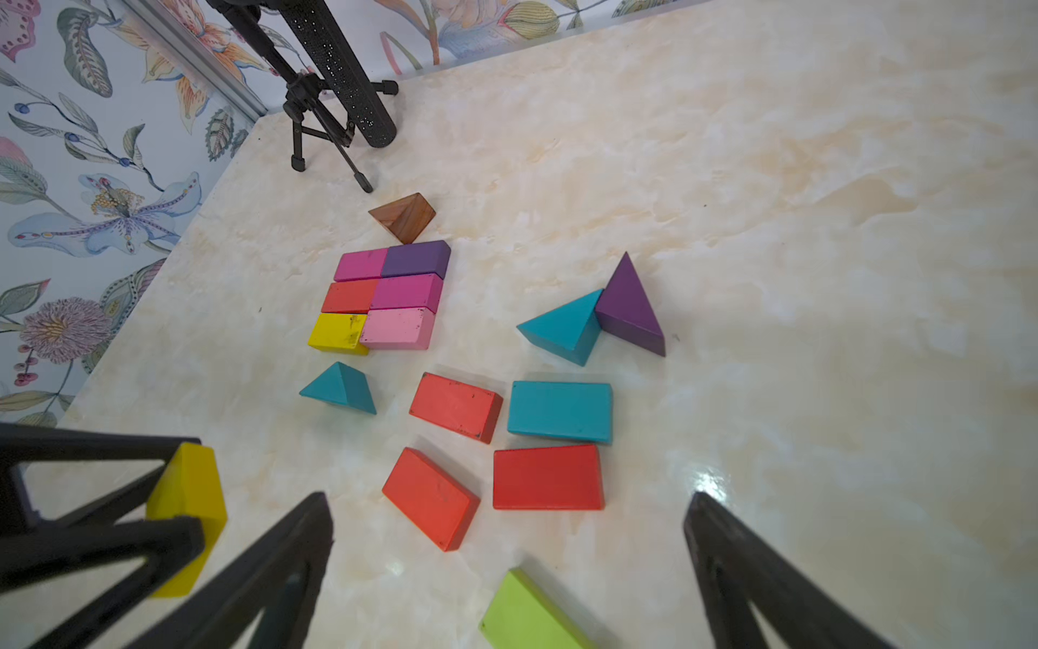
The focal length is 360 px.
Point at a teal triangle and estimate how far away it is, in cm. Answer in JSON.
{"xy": [564, 332], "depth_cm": 21.6}
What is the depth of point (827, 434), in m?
0.173
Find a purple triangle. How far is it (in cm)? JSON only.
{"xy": [625, 314], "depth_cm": 20.7}
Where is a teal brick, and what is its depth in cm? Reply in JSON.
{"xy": [567, 411], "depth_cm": 21.0}
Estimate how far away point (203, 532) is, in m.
0.134
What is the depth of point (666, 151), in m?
0.280
